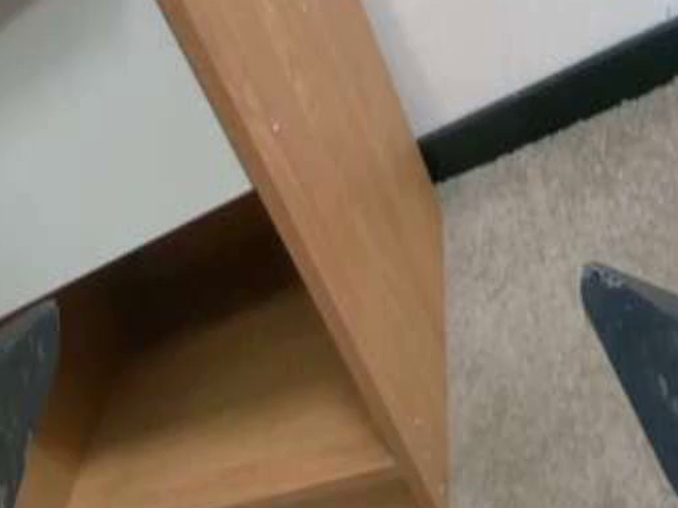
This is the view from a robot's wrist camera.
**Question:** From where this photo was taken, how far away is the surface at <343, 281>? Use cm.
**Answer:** 46.1 cm

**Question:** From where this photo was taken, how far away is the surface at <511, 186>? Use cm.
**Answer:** 76.4 cm

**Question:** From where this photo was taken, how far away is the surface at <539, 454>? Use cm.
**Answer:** 55.6 cm

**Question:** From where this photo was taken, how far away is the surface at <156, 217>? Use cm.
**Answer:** 42.7 cm

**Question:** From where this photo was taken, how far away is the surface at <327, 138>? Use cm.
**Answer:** 49.3 cm

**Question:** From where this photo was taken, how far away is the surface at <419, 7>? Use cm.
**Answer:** 74.2 cm

